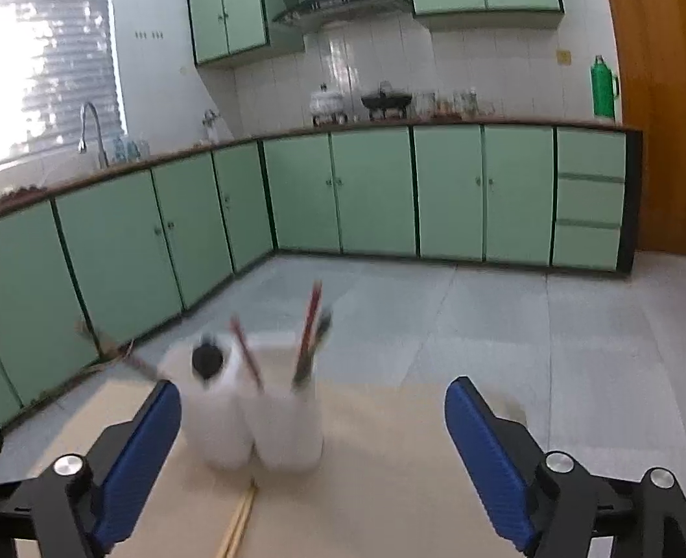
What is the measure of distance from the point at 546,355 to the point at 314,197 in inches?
60.78

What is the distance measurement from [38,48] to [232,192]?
1.398 m

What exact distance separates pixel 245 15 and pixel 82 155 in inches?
51.52

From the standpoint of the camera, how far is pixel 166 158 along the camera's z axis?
1.632m

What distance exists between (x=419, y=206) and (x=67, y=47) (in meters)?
2.116

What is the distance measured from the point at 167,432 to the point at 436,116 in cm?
204.8

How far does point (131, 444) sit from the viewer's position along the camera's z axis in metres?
0.084

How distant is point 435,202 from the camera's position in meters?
1.995

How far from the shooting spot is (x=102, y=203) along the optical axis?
135.6cm

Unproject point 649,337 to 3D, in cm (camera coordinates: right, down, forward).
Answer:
(125.0, 23.5, 124.9)

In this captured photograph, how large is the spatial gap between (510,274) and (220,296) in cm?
151.6

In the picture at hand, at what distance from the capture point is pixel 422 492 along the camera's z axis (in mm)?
333

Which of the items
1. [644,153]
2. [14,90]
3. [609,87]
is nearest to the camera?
[14,90]

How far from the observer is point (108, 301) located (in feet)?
4.688

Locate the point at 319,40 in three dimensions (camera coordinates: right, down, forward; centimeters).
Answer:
(-13.6, -162.7, 237.2)

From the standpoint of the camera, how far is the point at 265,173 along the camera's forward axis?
235.7 cm

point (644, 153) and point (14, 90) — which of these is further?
point (644, 153)

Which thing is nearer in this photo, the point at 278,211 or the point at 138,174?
the point at 138,174

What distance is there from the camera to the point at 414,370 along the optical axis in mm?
1316

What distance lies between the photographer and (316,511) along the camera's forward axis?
323mm

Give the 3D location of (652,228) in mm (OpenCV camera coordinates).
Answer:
(1968, -311, 1938)

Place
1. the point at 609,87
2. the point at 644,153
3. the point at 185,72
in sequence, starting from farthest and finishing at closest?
1. the point at 185,72
2. the point at 644,153
3. the point at 609,87

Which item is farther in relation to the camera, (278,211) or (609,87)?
(278,211)
